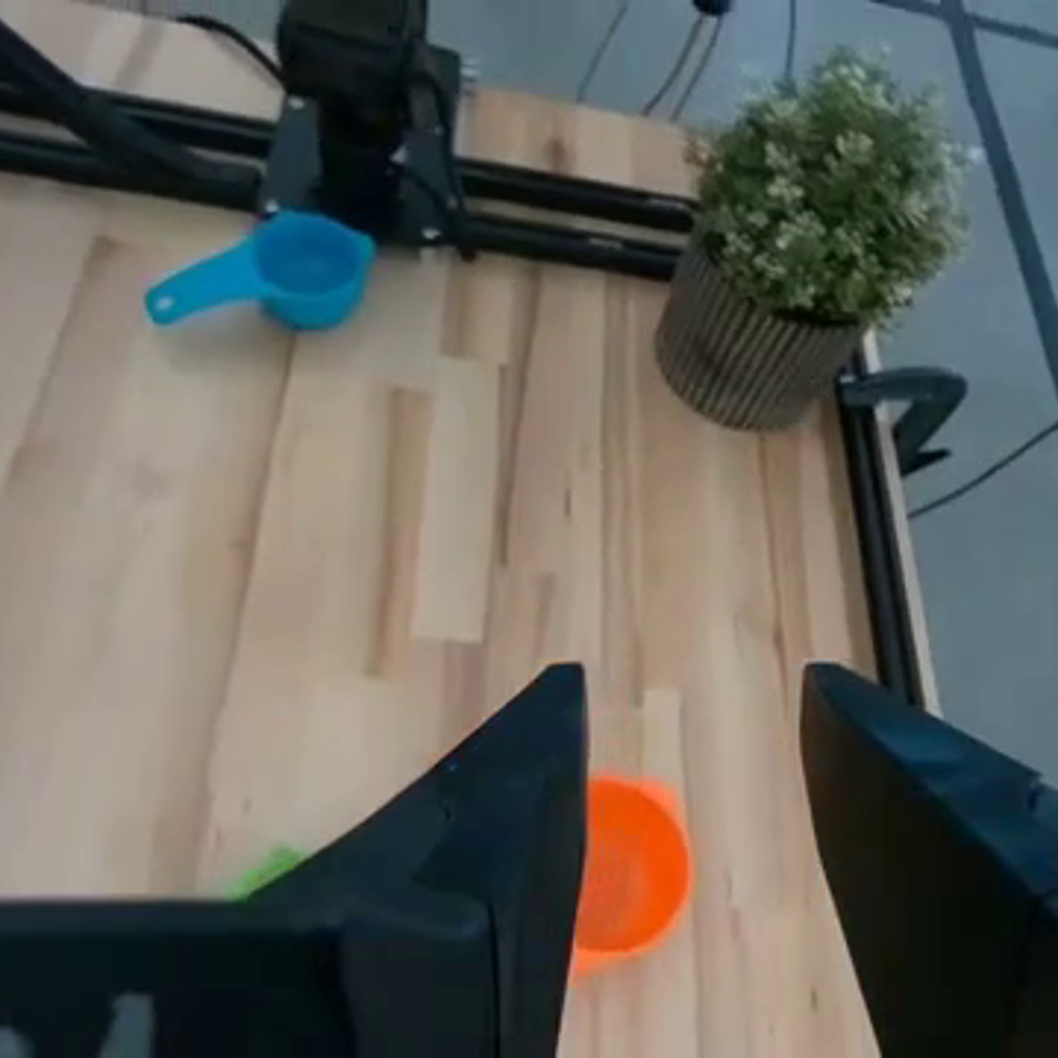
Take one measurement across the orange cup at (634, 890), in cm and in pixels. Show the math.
True size ≈ 8.4 cm
Edge pixels: (629, 955), (645, 780)
Size in the image = √((645 - 629)² + (955 - 780)²) = 176 px
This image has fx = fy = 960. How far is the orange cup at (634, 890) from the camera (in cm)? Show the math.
Distance from the camera = focal length × true size / size in the image = 960 × 8.4 / 176 = 45.8 cm
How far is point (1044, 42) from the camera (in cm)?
292.7
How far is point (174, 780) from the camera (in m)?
0.482
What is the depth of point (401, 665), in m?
0.540
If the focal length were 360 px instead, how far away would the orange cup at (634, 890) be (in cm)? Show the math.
Distance from the camera = focal length × true size / size in the image = 360 × 8.4 / 176 = 17.2 cm
